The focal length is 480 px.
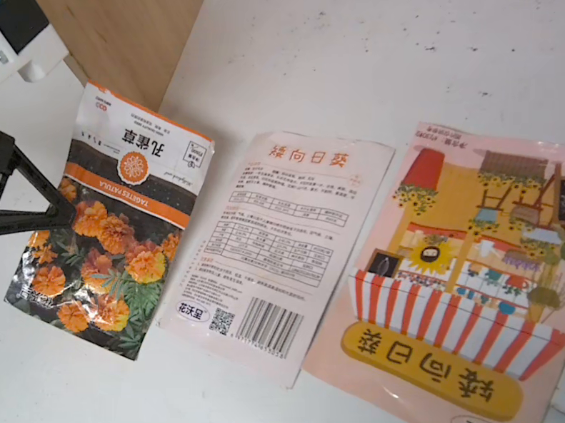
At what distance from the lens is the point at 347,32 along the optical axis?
44.7 cm

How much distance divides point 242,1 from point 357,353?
14.33 inches

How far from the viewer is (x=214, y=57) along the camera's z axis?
0.489 meters

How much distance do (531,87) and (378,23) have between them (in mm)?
128

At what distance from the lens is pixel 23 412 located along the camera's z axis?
0.332 metres

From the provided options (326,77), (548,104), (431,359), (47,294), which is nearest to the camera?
(431,359)

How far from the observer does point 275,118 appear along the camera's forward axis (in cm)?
42.0

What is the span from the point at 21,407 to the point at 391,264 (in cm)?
29.3

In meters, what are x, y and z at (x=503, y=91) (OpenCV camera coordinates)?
(0.133, -0.068, 0.372)

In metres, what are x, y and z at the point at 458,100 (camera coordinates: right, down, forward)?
(0.109, -0.066, 0.378)

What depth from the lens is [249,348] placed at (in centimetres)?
31.5

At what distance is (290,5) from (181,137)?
0.197 m

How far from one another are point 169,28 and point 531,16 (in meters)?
0.291

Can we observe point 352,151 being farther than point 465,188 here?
Yes

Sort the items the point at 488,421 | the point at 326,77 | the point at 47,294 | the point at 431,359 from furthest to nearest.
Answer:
the point at 326,77, the point at 47,294, the point at 431,359, the point at 488,421

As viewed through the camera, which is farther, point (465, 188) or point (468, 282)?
point (465, 188)

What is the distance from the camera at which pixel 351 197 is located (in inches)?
14.07

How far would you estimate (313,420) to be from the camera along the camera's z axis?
0.282 metres

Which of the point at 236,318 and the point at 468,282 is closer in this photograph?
the point at 468,282

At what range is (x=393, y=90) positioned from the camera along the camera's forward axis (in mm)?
399

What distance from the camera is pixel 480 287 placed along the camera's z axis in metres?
0.301

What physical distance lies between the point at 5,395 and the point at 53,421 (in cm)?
6.2

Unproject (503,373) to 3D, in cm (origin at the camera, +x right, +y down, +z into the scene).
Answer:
(10.7, 7.9, 27.6)
